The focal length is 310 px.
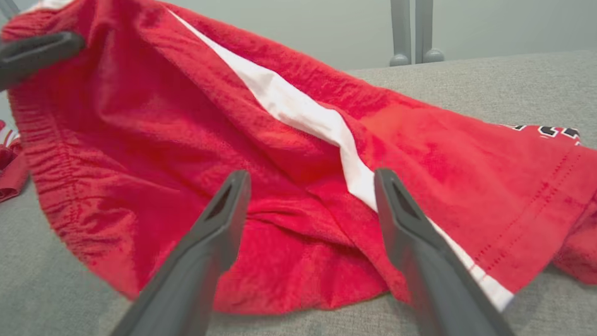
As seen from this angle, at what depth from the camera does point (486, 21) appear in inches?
22.48

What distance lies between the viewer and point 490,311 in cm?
6.2

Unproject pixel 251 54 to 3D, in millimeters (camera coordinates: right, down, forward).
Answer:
(-29, -72, 193)

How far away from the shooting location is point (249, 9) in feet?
2.197

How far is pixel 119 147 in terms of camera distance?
0.169 meters

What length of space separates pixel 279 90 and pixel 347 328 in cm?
13.4

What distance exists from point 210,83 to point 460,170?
0.137 m

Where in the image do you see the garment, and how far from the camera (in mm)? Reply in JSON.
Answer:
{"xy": [289, 179], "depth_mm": 198}

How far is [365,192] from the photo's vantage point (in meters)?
0.170

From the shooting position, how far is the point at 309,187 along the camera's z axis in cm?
19.7

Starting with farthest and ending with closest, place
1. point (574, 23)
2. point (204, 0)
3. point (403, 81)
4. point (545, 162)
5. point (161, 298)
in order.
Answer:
point (204, 0)
point (574, 23)
point (403, 81)
point (545, 162)
point (161, 298)

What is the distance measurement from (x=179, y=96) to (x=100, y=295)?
155 mm

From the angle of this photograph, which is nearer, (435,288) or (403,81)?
(435,288)

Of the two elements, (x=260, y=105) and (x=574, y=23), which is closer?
(x=260, y=105)

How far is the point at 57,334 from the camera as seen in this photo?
20.7cm

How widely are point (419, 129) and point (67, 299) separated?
0.887 feet

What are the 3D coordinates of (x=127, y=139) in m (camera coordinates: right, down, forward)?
(-0.093, -0.015, 0.168)

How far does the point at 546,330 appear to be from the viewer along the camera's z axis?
0.140 m
